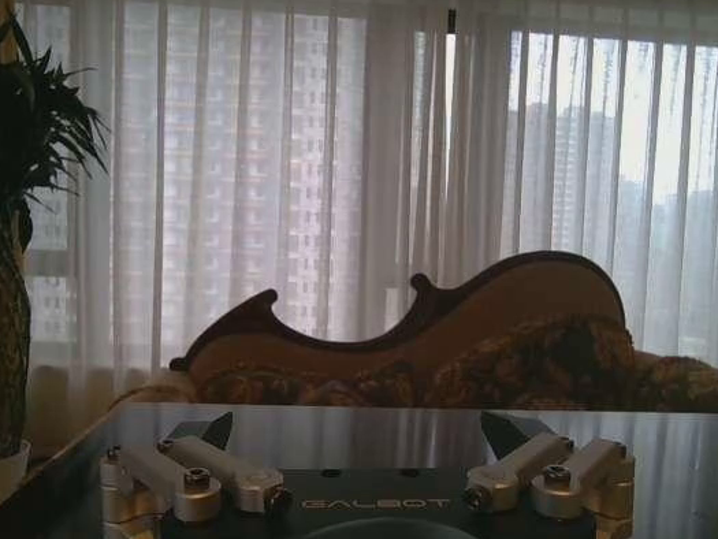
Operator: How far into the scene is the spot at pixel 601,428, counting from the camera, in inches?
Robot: 26.4 inches
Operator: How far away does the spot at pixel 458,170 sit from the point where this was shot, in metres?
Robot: 2.631 metres
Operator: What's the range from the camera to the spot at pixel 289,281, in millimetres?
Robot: 2498 millimetres
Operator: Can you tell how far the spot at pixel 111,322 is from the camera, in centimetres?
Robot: 239.8 centimetres
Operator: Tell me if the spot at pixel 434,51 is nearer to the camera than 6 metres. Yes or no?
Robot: yes
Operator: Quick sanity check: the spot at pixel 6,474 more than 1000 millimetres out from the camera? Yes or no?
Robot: yes
